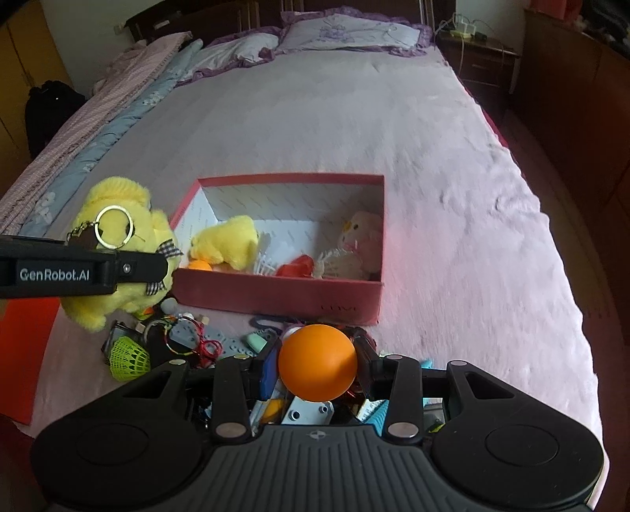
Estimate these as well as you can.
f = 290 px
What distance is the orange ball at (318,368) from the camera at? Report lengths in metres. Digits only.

0.117

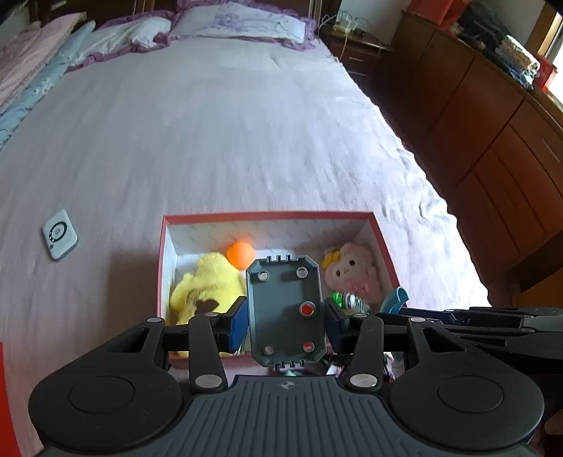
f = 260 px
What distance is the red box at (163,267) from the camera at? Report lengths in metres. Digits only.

0.269

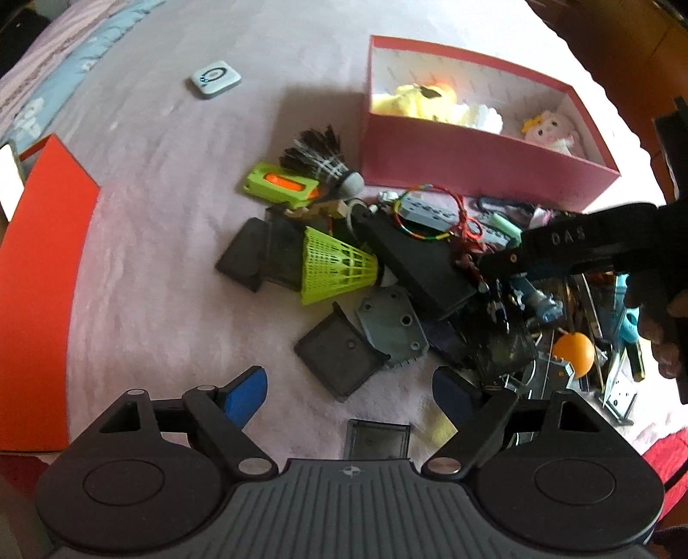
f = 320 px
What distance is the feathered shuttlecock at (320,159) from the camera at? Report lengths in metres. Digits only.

0.284

